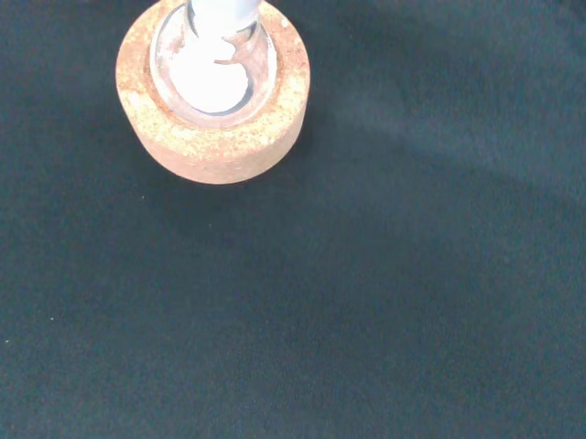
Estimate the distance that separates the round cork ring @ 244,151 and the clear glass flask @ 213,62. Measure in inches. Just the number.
1.4
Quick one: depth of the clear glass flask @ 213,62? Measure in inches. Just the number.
8.3
